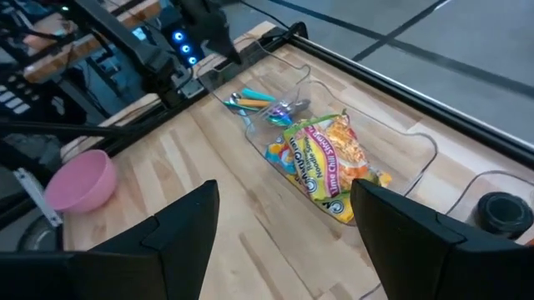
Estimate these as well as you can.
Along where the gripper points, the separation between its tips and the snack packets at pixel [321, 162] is 0.27 m.
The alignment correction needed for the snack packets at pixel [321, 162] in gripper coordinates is 0.07 m to the right and 0.10 m down.
